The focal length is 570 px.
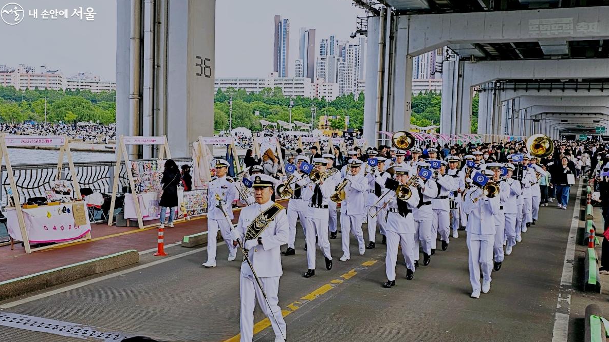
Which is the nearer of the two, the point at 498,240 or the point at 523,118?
the point at 498,240

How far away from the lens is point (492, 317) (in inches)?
315

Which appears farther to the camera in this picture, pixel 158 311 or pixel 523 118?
pixel 523 118

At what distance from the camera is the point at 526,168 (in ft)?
53.4

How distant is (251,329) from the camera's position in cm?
623

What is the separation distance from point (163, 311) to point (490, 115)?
166 ft

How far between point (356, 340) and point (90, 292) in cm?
428

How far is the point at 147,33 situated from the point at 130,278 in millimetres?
11122

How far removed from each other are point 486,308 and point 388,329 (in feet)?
6.52

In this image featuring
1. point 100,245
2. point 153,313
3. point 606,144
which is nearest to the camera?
point 153,313

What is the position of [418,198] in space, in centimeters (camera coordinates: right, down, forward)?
(198, 48, 996)

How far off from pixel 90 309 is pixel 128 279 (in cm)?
172

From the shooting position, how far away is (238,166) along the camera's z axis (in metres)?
19.7

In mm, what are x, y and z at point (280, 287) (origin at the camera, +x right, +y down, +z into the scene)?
(-390, 1879, 9268)

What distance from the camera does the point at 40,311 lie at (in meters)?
7.69

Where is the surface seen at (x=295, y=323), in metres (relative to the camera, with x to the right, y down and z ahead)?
(-0.11, 1.97, 7.40)

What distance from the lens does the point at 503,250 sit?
12.2m

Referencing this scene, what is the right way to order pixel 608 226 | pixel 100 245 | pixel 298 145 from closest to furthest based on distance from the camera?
pixel 608 226
pixel 100 245
pixel 298 145

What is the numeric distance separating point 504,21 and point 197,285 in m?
22.0

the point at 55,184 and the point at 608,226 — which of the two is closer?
the point at 608,226

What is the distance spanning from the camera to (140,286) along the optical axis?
30.0ft

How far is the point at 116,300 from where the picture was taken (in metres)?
8.30

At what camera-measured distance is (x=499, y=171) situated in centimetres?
1048
